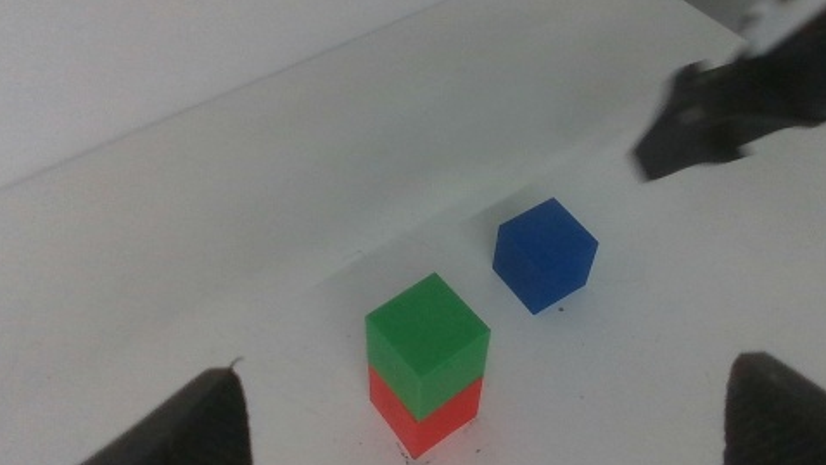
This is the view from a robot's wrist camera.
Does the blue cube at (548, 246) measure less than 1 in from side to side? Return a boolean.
False
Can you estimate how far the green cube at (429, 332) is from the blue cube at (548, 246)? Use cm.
I get 14.0 cm.
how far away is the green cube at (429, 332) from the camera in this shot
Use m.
Roughly 0.416 m.
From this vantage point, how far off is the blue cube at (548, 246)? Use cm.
52.7 cm.
